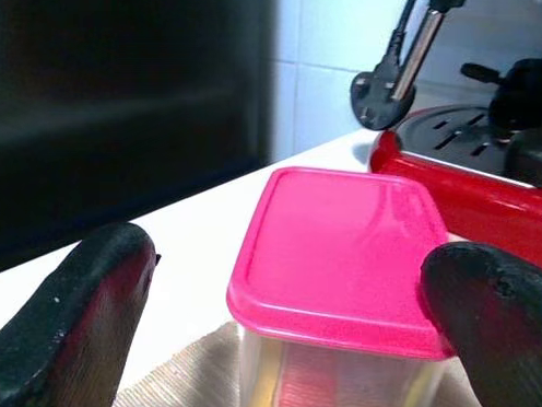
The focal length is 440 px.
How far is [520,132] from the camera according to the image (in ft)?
0.87

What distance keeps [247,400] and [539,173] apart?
20.4 centimetres

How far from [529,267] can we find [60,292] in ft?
0.26

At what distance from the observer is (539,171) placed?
245 mm

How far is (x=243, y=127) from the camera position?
0.54 m

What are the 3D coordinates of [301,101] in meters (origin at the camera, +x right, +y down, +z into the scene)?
(0.037, -0.132, 0.578)

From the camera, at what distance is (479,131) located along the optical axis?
332mm

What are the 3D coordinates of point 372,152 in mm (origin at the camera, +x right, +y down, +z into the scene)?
(72, -37, 322)

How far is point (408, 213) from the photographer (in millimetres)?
155

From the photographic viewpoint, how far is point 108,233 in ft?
0.29

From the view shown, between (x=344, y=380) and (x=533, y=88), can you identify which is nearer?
(x=344, y=380)

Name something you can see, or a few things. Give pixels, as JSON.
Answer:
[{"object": "pink-lidded clear container", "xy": [339, 314]}]

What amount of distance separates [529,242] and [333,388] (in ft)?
0.56

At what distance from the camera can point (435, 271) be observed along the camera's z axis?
100mm

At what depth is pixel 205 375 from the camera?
0.17 metres

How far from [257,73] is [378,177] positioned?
1.251ft

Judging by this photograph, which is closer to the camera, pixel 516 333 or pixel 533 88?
pixel 516 333

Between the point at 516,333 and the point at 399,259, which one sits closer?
the point at 516,333
